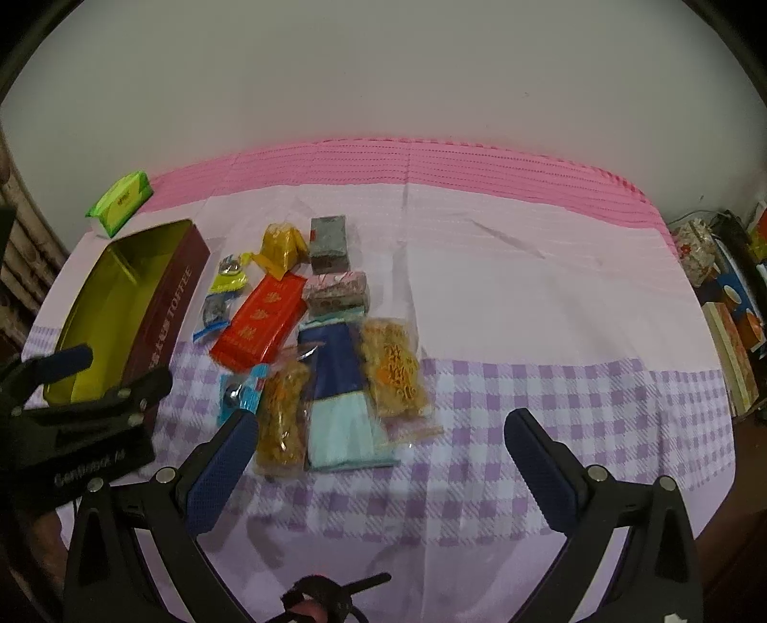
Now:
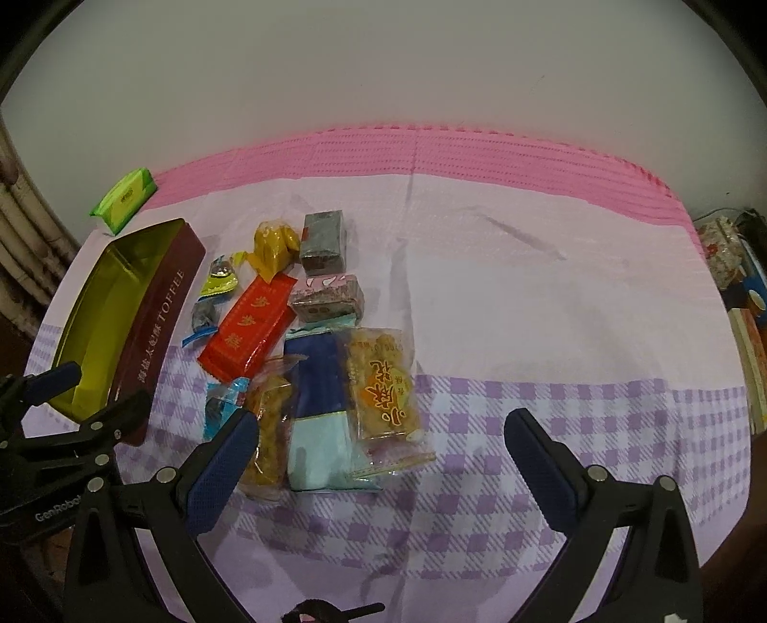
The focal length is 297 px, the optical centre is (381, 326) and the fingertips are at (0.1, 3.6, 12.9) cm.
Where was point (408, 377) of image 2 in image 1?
[416, 360]
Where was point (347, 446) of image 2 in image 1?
[364, 422]
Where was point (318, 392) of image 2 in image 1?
[334, 375]
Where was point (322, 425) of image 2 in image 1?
[339, 405]
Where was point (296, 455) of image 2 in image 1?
[315, 434]
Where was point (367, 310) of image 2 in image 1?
[373, 303]
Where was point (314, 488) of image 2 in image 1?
[334, 464]
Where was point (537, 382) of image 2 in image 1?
[528, 363]
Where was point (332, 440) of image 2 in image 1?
[349, 417]
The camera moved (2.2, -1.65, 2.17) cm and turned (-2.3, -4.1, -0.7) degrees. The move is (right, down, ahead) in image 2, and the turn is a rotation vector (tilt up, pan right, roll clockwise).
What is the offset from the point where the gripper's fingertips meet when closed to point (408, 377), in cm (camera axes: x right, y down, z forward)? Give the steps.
In image 1: (416, 360)
Lens distortion: small
Corrected for the turn = (416, 360) rotated by (2.3, 4.1, 0.7) degrees = (437, 349)
Parallax in x = 437 - 408 = 29 px
Pixels from centre = 437 - 381 = 56 px
Depth = (focal length × move right - pixels from centre × move ahead) / parallax = (297 × 2.2 - 56 × 2.17) / 29 = (653.4 - 121.52) / 29 = 531.88 / 29 = 18.3 cm
Right of the camera = (x - centre x) × depth / focal length = (408 - 381) × 18.3 / 297 = 1.7 cm
Down from the camera = (y - centre y) × depth / focal length = (377 - 326) × 18.3 / 297 = 3.1 cm
From the fingertips = (right, down, depth) - fingertips = (1.7, 3.1, 18.3) - (0.1, 3.6, 12.9) = (1.6, -0.5, 5.4) cm
Would closing now pinch that exact spot? no
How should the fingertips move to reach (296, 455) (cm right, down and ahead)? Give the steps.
In image 1: (315, 434)
Lens distortion: too large to triangulate
Depth ≈ 16.2 cm
Right of the camera ≈ -5.2 cm
Down from the camera ≈ 7.8 cm
From the fingertips = (right, down, depth) - fingertips = (-5.2, 7.8, 16.2) - (0.1, 3.6, 12.9) = (-5.3, 4.2, 3.3) cm
Would closing now pinch that exact spot? no
